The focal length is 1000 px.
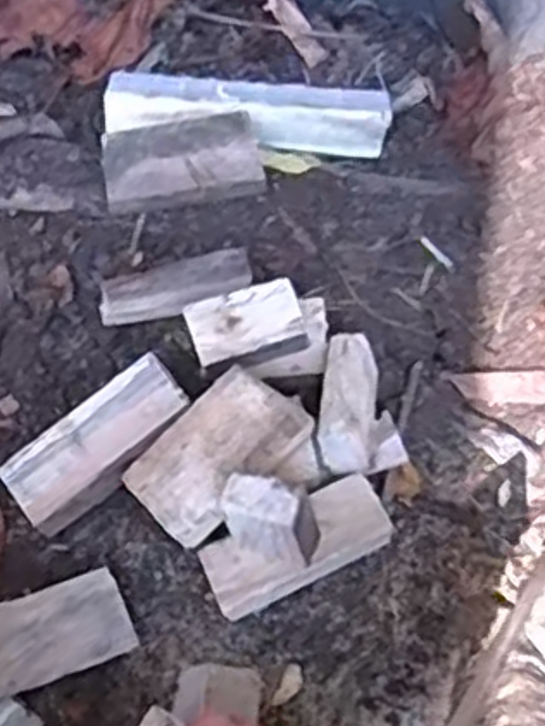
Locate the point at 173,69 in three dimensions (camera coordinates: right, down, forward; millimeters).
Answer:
(-71, -206, 726)

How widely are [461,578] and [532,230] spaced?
0.792ft

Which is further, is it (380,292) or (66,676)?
(380,292)

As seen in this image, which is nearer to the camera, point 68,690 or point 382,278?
point 68,690

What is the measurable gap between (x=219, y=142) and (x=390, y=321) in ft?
0.532

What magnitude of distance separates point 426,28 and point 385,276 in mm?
193

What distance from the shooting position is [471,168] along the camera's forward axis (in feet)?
2.272

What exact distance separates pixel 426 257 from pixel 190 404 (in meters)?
0.204

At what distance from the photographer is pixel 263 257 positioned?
676 millimetres

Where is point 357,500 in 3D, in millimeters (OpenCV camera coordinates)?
(50, 81, 584)

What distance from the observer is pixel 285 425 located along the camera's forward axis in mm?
561

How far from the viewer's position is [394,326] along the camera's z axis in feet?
2.170

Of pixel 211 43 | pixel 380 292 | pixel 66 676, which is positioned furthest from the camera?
pixel 211 43

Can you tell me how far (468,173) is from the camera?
0.693 meters

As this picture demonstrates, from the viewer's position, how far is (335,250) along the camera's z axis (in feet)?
2.232

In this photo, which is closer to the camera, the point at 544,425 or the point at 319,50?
the point at 544,425

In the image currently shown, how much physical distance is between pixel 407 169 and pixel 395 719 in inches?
14.35

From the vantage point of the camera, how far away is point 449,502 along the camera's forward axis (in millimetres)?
611

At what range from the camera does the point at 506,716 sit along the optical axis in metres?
0.511

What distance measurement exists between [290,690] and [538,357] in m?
0.266

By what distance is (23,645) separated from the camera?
0.532 m

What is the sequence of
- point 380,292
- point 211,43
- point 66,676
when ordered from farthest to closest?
point 211,43, point 380,292, point 66,676

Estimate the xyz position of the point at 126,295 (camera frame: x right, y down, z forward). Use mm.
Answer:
(-89, -41, 615)
